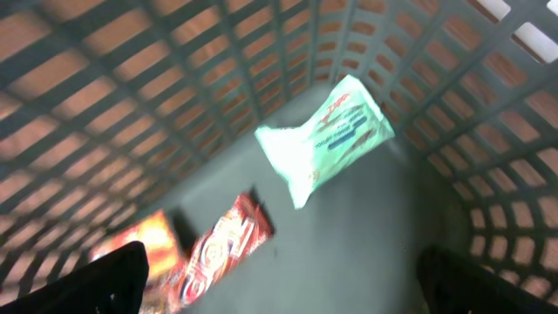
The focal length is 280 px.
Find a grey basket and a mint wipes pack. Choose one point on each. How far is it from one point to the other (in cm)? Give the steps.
Grey basket: pixel (142, 79), depth ~ 14.3 cm
Mint wipes pack: pixel (310, 151), depth ~ 26.5 cm
Difference in the image plane ~ 10.4 cm
Depth difference = 26.5 - 14.3 = 12.2 cm
Total distance = sqrt(difference in the image plane**2 + depth difference**2) = sqrt(10.4**2 + 12.2**2) = 16.0 cm
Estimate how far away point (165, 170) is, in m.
0.22
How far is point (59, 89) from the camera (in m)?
0.12
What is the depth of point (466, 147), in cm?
23.4
